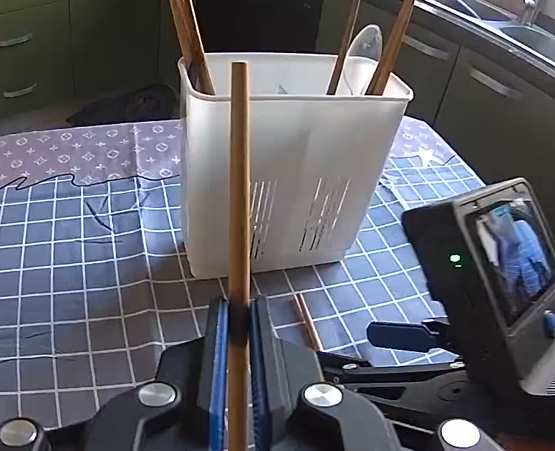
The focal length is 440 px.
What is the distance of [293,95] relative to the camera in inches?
9.36

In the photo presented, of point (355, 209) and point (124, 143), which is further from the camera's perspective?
point (124, 143)

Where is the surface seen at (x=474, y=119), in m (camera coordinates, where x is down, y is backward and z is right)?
(-0.217, -0.851, 0.422)

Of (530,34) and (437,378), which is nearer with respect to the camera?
(437,378)

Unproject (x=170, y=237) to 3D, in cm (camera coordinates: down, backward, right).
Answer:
(1.0, -36.0, -8.8)

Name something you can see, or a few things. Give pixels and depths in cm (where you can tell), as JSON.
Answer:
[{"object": "white slotted utensil holder", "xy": [290, 176], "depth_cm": 28.0}, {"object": "wooden chopstick", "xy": [238, 190]}]

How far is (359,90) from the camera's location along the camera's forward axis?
0.999 ft

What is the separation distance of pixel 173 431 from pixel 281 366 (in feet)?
0.094

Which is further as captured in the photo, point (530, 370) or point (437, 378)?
point (437, 378)

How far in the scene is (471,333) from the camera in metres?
0.159

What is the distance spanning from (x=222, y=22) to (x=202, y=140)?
4.345 ft

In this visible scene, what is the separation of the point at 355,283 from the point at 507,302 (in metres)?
0.205

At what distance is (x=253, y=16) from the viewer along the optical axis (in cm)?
126.2

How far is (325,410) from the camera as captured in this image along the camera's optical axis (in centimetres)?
7.9

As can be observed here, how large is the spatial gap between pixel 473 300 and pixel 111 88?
75.28 inches

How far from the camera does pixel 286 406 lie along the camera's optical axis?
0.083 meters

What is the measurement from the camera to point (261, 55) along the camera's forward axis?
0.279 meters

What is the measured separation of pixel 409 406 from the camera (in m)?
0.166
